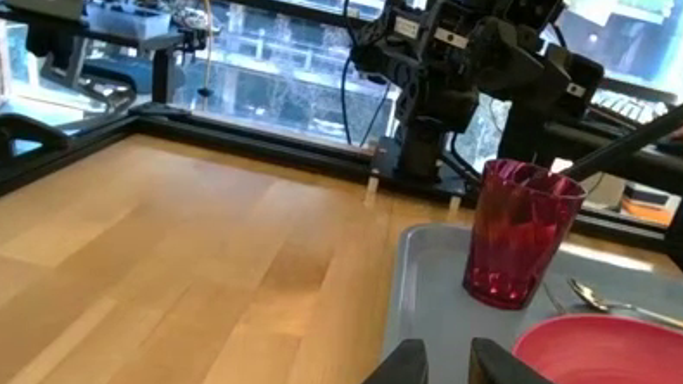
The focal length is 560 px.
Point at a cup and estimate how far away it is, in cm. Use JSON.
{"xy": [531, 199], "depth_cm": 44.5}
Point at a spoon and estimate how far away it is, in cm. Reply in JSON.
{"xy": [585, 293], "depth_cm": 54.6}
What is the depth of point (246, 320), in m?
0.39
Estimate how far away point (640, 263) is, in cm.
68.6
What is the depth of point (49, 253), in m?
0.40
